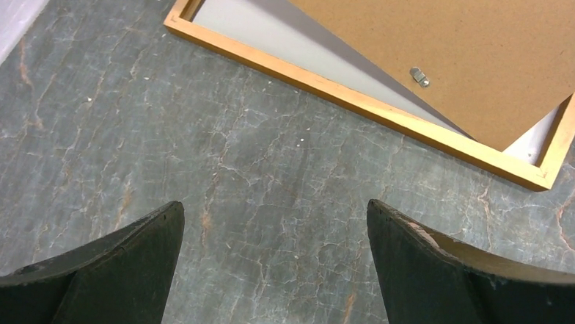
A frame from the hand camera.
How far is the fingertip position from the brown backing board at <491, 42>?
24 cm
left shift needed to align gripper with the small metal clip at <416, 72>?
No
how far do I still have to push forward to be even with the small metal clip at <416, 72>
17 cm
